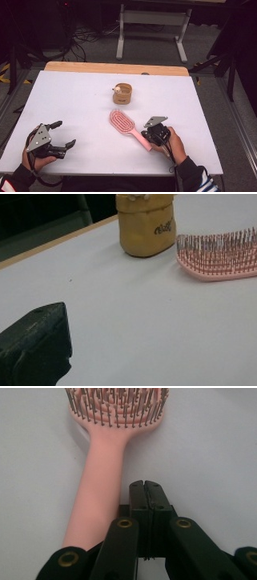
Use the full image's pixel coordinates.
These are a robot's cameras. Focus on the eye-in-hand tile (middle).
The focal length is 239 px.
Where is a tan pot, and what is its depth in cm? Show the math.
Location: (145, 222)
Opposite edges: (119, 226), (175, 222)
Apparent size = sqrt((175 - 119)^2 + (226 - 222)^2) = 56 px
Physical size ≈ 7.8 cm
Distance = focal length * physical size / apparent size = 239 * 7.8 / 56 = 33.3 cm
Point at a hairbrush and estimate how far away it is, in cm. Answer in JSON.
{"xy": [232, 251], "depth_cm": 26.5}
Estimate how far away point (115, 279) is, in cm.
30.0
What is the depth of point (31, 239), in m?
1.599
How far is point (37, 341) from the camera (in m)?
0.077
